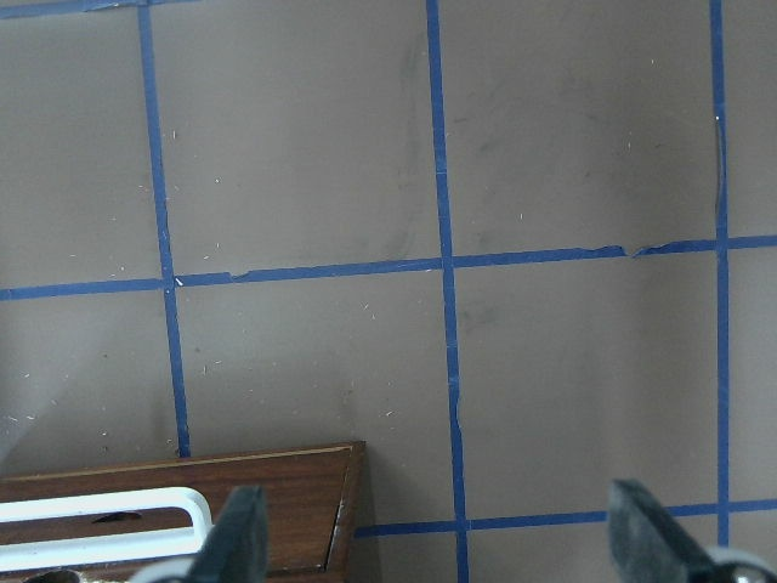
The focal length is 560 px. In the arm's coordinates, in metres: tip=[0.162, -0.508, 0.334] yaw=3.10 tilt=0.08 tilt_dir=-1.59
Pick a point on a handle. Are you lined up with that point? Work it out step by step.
Handle: pixel (168, 541)
Spot straight below the gripper: (409, 348)
Gap right in the image ≈ -0.165 m
Gap up in the image ≈ -0.107 m
Image right, in the arm's axes = (cos(yaw), sin(yaw)) = (cos(3.10), sin(3.10)) = (-0.999, 0.042)
Image up, in the arm's axes = (-sin(yaw), cos(yaw)) = (-0.042, -0.999)
Move = gap right × image right + gap up × image up = -0.165 × (-0.999, 0.042) + (-0.107) × (-0.042, -0.999) = (0.169, 0.100) m
Goal = tip + move = (0.162, -0.508) + (0.169, 0.100) = (0.331, -0.408) m
Distance to move = √(0.169² + 0.100²) = 0.196 m
Lined up (within 0.02 m)? 0.196 ≥ 0.02, so no
